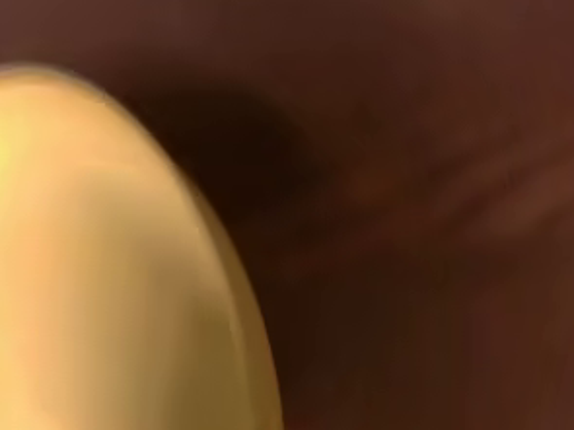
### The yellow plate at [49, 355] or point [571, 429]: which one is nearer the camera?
the yellow plate at [49, 355]

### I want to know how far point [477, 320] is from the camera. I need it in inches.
about 10.5 in

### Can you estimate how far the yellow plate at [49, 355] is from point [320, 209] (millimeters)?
about 175 mm

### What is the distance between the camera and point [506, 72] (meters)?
about 0.316 m

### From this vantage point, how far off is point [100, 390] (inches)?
about 4.4 in

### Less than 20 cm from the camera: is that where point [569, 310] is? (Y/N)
N

